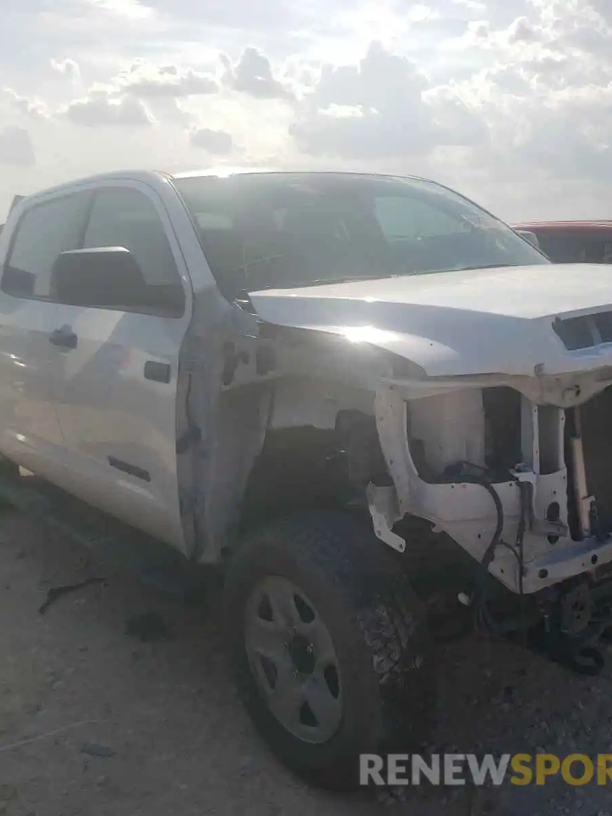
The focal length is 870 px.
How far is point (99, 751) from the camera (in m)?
3.123
